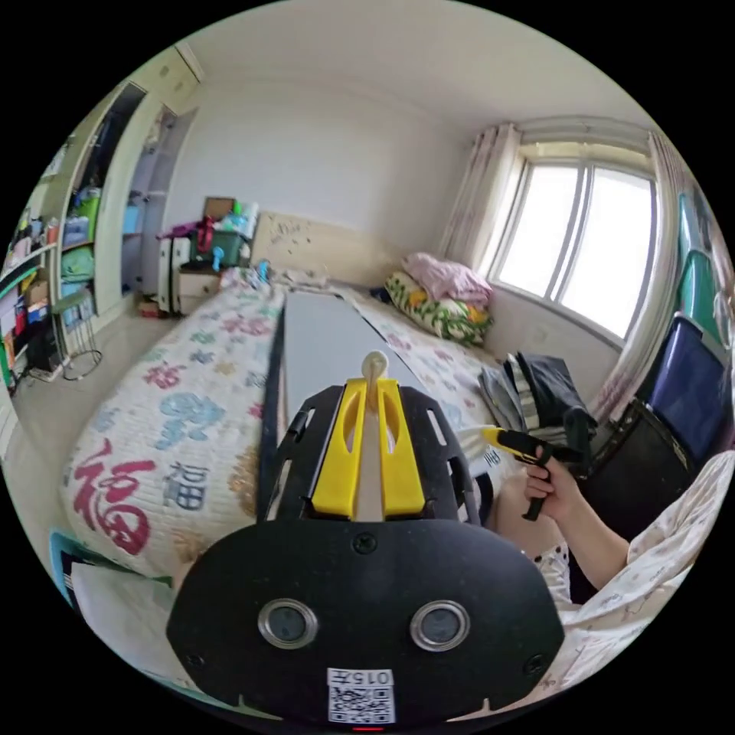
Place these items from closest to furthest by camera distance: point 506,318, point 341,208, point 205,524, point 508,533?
point 205,524 → point 508,533 → point 506,318 → point 341,208

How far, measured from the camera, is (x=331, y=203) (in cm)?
201.1

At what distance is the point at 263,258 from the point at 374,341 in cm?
192.3

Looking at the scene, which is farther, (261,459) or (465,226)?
(465,226)

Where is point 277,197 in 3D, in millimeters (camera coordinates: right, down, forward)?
(-1064, -1991, 1803)

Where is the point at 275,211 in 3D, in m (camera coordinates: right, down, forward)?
(-1.091, -1.837, 1.876)

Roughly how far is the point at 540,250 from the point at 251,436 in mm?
2654

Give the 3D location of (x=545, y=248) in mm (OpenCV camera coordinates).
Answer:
(1724, -1246, 1486)

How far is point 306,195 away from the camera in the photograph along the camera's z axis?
1889mm

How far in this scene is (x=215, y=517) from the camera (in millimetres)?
251

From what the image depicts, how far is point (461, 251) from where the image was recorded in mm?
2084

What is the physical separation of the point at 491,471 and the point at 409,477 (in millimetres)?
618

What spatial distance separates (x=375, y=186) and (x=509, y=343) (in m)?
2.353

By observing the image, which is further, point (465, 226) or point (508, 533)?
point (465, 226)

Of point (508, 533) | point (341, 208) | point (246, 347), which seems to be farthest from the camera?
point (341, 208)

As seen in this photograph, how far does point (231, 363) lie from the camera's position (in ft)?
2.058

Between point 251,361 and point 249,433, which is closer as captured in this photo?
point 249,433

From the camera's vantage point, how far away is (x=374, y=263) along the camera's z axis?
2.501 m

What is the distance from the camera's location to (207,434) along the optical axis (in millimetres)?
390

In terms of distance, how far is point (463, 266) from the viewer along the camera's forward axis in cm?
189.5

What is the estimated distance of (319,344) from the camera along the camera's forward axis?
2.897ft

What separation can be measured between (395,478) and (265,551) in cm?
4.7

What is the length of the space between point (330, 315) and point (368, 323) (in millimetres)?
257
